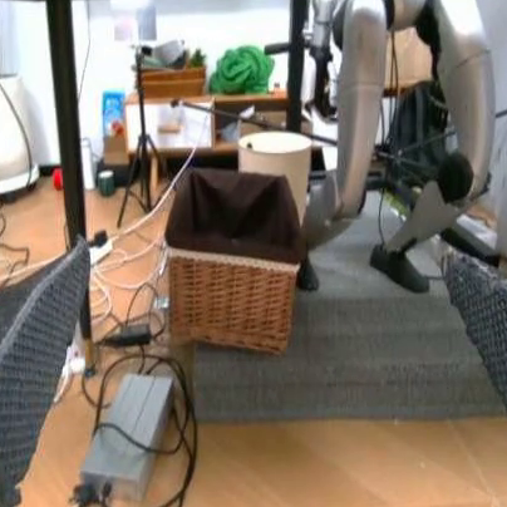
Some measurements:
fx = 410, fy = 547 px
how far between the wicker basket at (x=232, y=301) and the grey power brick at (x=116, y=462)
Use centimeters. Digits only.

36.2

